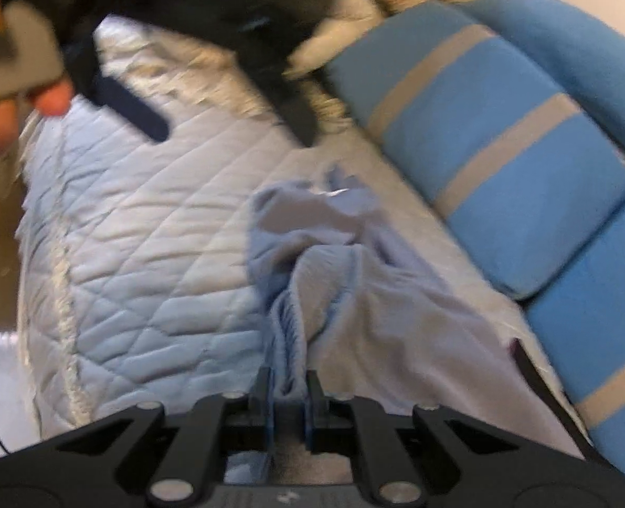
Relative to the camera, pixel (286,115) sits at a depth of 0.134 m.
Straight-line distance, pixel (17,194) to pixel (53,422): 0.591 m.
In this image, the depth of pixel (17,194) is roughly 0.579 m.
